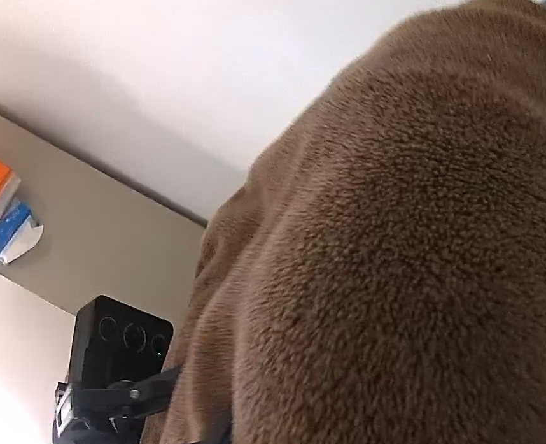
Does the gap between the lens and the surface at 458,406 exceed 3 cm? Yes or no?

yes

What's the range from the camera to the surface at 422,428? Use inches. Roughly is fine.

about 2 in

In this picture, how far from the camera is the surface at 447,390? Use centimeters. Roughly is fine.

about 5 cm

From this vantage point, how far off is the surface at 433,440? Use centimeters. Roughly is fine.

about 5 cm

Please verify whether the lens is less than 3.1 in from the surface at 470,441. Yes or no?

yes

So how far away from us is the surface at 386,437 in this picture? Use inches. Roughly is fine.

about 2 in

